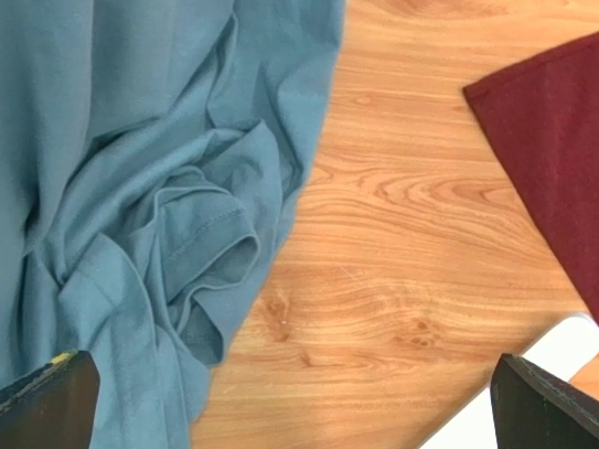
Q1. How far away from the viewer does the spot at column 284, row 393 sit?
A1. Its depth is about 41.0 centimetres.

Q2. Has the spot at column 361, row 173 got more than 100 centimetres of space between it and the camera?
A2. no

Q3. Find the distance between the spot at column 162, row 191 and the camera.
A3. Around 39.8 centimetres.

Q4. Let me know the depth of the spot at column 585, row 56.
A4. I'd estimate 57.1 centimetres.

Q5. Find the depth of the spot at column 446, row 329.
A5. It's about 44.9 centimetres away.

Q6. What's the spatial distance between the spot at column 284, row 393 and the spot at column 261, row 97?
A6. 18.8 centimetres or so.

